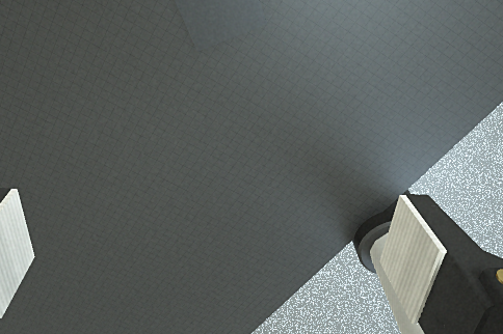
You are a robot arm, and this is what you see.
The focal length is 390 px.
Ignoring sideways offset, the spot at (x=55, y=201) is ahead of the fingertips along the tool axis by twelve inches.
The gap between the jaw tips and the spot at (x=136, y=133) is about twelve inches.
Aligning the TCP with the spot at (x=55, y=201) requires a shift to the left.
